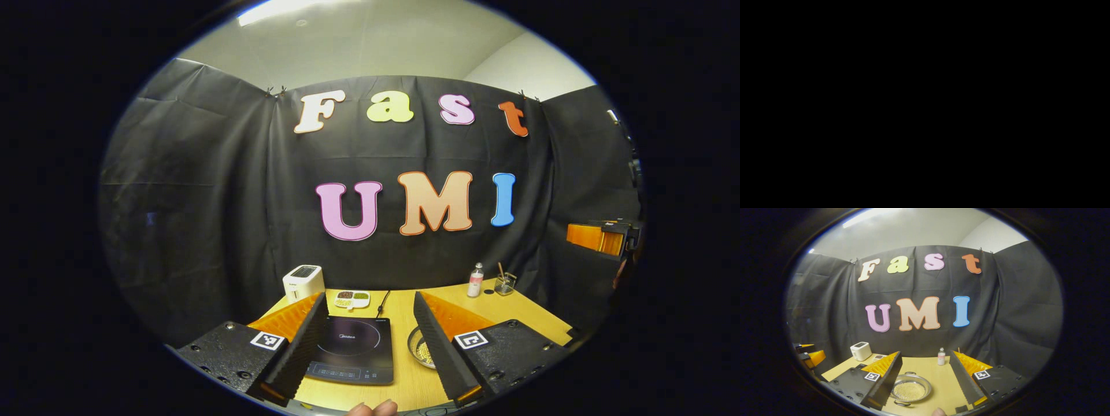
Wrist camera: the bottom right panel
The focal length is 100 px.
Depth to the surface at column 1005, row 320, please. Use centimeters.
64.5 cm
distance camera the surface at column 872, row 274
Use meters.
0.798 m
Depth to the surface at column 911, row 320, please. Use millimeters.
830 mm
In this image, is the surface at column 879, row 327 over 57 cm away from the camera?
yes
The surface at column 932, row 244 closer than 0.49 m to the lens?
no
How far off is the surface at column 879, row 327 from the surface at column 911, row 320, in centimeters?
34.0 cm
